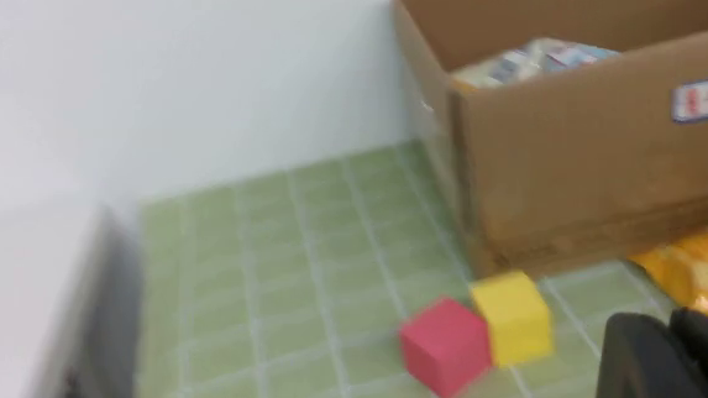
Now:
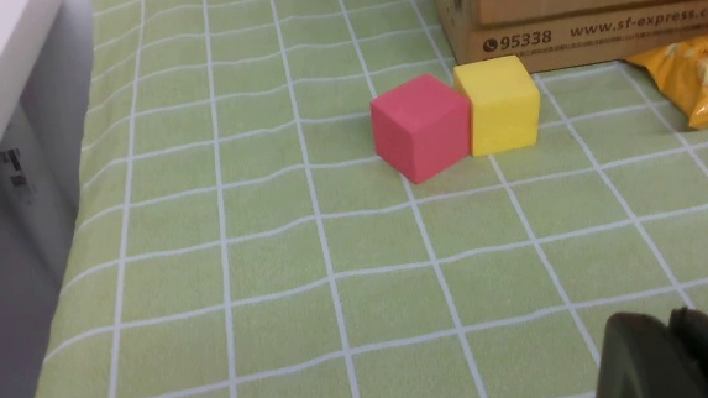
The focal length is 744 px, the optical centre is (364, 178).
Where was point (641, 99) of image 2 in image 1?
[644, 296]
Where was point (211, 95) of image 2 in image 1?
[252, 319]
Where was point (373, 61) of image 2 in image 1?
[397, 274]
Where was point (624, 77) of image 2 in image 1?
[626, 274]
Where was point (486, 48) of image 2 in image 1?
[497, 262]
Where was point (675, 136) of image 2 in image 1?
hidden
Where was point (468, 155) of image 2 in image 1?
[490, 366]
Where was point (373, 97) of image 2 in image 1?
[400, 316]
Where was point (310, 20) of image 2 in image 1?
[337, 236]
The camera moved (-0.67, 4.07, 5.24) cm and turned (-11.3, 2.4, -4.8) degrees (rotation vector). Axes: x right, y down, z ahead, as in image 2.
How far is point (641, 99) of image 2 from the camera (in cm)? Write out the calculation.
Match in image 1: (644, 296)
Lens distortion: small
Corrected for the turn = (644, 296) rotated by (11.3, -2.4, 4.8) degrees = (601, 169)
Shift in y = 169 − 99 = 70 px
Pixels from centre = 169 − 178 = -9 px
Depth = (focal length × move down − pixels from centre × move ahead) ÷ shift = (744 × 4.07 − (-9) × 5.24) ÷ 70 = (3028.08 − (-47.16)) ÷ 70 = 3075.24 ÷ 70 = 43.9 cm
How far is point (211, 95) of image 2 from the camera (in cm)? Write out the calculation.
Match in image 1: (252, 319)
Lens distortion: small
Corrected for the turn = (252, 319) rotated by (11.3, -2.4, 4.8) degrees = (217, 160)
Shift in y = 160 − 95 = 65 px
Pixels from centre = 160 − 178 = -18 px
Depth = (focal length × move down − pixels from centre × move ahead) ÷ shift = (744 × 4.07 − (-18) × 5.24) ÷ 65 = (3028.08 − (-94.32)) ÷ 65 = 3122.4 ÷ 65 = 48.0 cm
